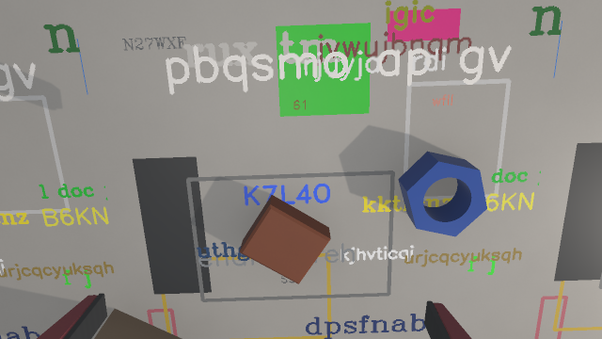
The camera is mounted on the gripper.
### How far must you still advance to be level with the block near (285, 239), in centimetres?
6.0 cm

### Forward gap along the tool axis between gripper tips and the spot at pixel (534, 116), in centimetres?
7.6 cm

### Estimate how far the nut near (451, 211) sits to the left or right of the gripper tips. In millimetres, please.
80 mm right

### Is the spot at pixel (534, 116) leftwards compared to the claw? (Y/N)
N

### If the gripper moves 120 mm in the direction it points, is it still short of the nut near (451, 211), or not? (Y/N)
N

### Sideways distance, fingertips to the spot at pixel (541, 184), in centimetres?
12.5 cm right

